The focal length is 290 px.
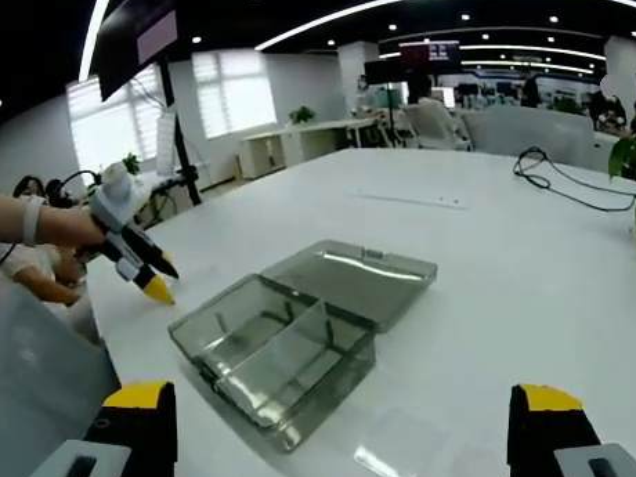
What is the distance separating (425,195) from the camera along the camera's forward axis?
1.936 ft

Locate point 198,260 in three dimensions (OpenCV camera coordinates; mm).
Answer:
(-215, 37, 495)

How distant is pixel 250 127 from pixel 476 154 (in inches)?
194.58

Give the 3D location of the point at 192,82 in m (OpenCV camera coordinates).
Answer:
(-2.225, -2.740, 4.271)

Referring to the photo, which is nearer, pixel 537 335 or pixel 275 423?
pixel 275 423

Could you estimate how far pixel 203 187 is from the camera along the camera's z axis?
185.59 inches

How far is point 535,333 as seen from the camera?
0.207 metres

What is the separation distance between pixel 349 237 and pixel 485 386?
0.322m

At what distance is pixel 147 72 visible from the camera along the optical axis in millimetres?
3705

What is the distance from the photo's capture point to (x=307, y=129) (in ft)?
12.043

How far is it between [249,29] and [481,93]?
4567 millimetres

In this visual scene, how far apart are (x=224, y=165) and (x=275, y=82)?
2.030m

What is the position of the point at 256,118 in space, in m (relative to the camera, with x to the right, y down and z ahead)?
(-1.204, -2.305, 5.209)

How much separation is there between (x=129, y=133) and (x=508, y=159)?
490.9 cm

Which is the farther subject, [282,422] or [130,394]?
[282,422]

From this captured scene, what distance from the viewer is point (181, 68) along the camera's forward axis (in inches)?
160.76

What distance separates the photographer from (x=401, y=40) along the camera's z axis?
4.874 m

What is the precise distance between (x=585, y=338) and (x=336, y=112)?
676.0 cm

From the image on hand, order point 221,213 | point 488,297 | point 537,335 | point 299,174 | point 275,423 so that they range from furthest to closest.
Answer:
point 299,174, point 221,213, point 488,297, point 537,335, point 275,423

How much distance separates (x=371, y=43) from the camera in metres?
4.968

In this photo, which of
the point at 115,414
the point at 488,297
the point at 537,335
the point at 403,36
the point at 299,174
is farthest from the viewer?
the point at 403,36

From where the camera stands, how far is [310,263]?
0.355 meters

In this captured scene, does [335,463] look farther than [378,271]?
No
